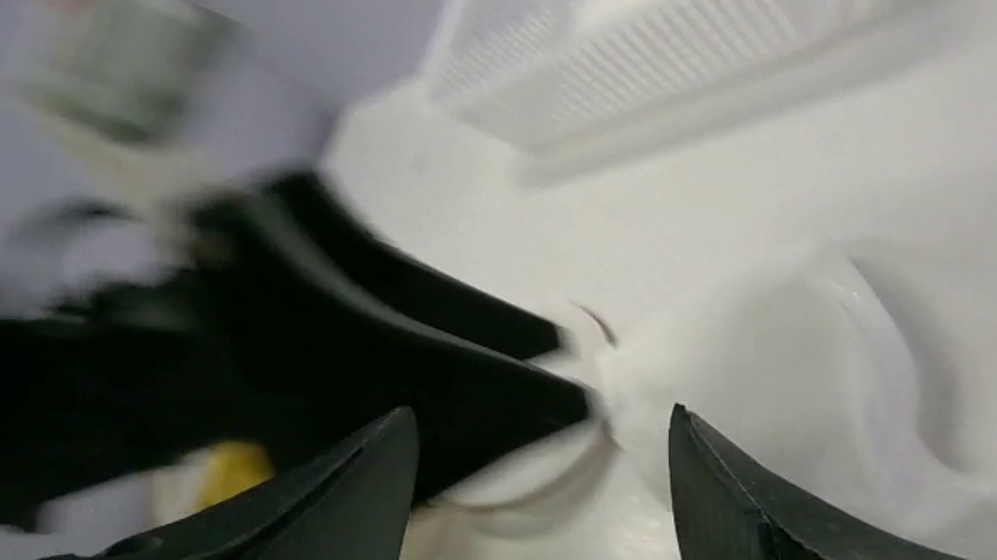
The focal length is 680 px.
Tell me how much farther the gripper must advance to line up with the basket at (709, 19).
34.2 centimetres
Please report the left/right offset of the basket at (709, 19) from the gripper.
9.3 centimetres to the right
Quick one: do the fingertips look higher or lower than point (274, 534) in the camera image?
higher
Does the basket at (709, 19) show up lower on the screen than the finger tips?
no
